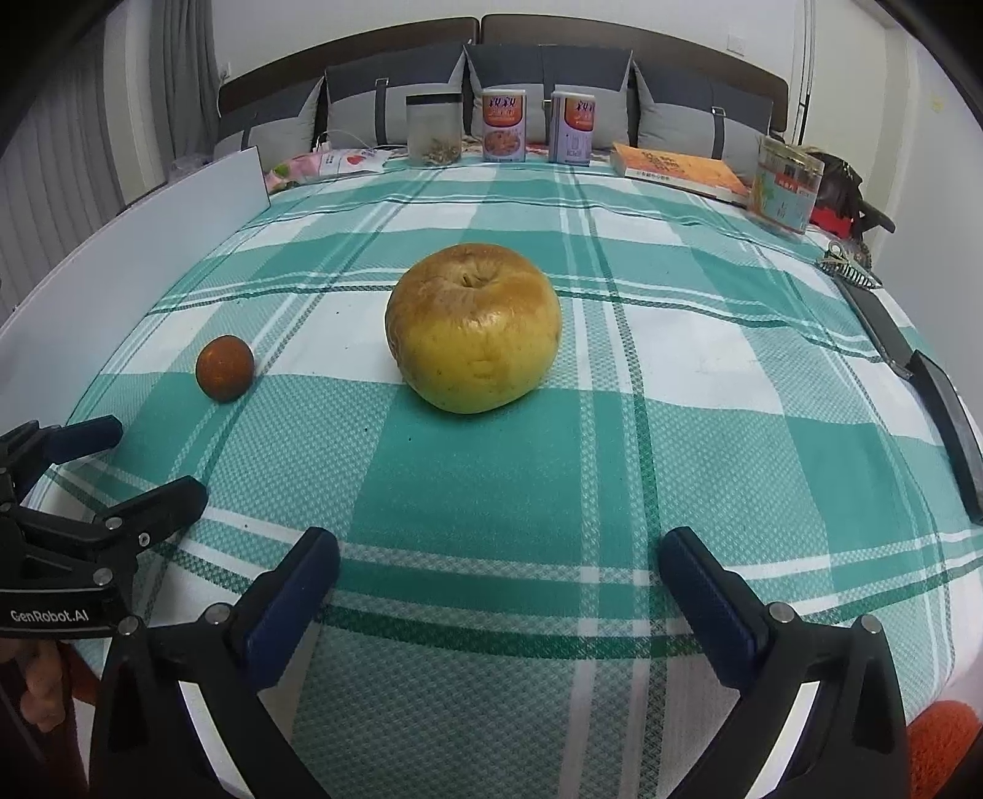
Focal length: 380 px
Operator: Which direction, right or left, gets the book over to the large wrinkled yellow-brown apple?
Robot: Left.
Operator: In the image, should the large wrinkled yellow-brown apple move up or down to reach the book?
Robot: Up.
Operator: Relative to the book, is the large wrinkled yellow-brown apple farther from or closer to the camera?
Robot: Closer.
